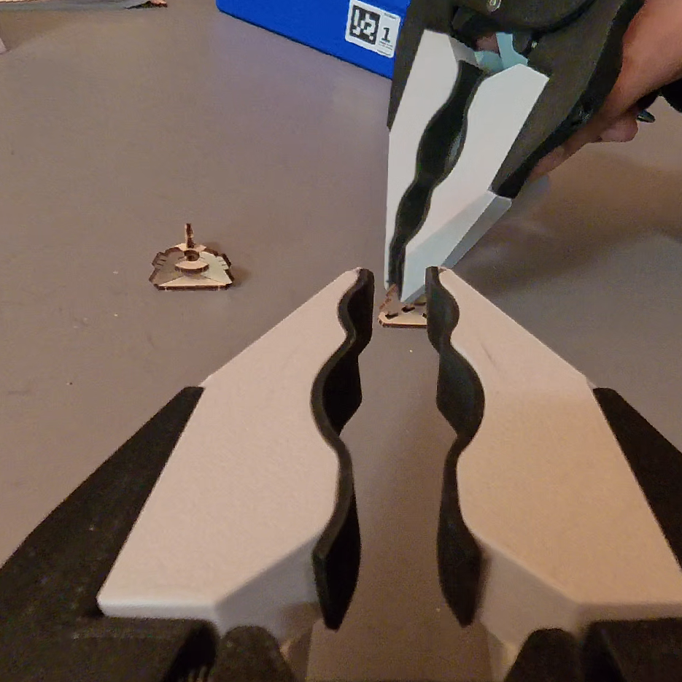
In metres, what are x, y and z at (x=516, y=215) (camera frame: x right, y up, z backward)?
(0.110, 0.076, -0.344)

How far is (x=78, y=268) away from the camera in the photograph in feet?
0.831

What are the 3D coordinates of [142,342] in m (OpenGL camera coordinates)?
(-0.071, 0.000, -0.232)

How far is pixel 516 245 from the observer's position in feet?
1.052

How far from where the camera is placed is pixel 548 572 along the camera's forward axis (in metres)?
0.065

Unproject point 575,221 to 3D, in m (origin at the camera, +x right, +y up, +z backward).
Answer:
(0.149, 0.075, -0.349)

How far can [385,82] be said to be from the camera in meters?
0.445

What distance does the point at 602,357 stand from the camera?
0.265m

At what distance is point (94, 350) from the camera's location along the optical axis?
22.6 centimetres

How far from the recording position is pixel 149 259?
0.264 meters

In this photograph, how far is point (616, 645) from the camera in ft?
0.191

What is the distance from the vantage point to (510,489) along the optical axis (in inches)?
2.97
